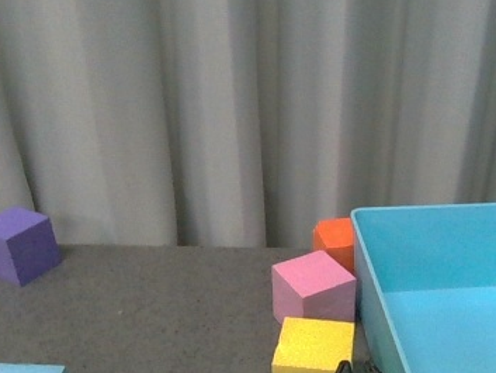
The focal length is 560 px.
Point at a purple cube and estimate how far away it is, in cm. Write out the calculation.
Location: (16, 239)
Endpoints: (2, 211), (33, 277)
Span in the image = √((33 − 2)² + (277 − 211)²) = 73 px
Physical span ≈ 8.5 cm
Depth = focal length × physical span ÷ span in the image = 560 × 8.5 ÷ 73 = 65.2 cm
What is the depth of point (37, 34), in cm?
59.0
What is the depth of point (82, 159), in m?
0.65
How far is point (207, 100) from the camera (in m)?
0.62
